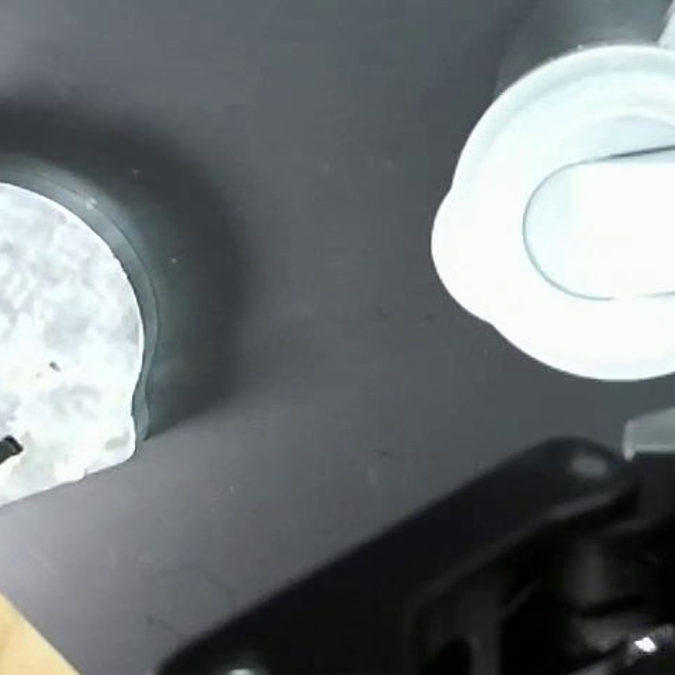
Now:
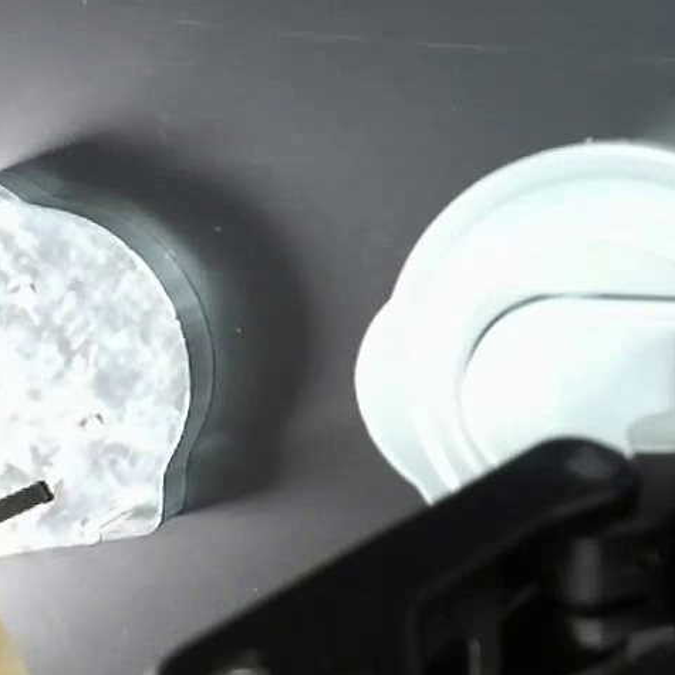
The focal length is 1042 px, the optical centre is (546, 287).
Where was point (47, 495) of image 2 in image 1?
[16, 448]
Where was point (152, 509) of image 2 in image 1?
[126, 438]
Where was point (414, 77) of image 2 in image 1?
[303, 3]
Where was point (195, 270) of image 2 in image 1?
[119, 213]
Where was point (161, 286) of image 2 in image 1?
[94, 233]
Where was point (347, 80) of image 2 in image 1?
[239, 14]
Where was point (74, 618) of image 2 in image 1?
[59, 555]
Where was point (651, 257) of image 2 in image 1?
[642, 122]
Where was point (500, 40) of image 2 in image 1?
out of view
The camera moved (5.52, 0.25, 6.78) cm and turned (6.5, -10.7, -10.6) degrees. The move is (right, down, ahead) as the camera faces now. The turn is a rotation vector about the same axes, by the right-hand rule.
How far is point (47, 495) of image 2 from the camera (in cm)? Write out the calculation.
Same point in image 1: (16, 448)
Lens distortion: small
Without the rotation = (16, 448) rotated by (-6.5, 10.7, 10.6) degrees = (205, 476)
Disparity in x = 205 - 47 = 158 px
Pixels from centre = 205 - 546 = -341 px
Depth = (focal length × move right - pixels from centre × move ahead) / disparity = (1042 × 5.52 - (-341) × 6.78) / 158 = (5751.84 - (-2311.98)) / 158 = 8063.82 / 158 = 51.0 cm
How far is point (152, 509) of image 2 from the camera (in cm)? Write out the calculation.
Same point in image 1: (126, 438)
Lens distortion: small
Without the rotation = (126, 438) rotated by (-6.5, 10.7, 10.6) degrees = (302, 488)
Disparity in x = 302 - 152 = 150 px
Pixels from centre = 302 - 546 = -244 px
Depth = (focal length × move right - pixels from centre × move ahead) / disparity = (1042 × 5.52 - (-244) × 6.78) / 150 = (5751.84 - (-1654.32)) / 150 = 7406.16 / 150 = 49.4 cm
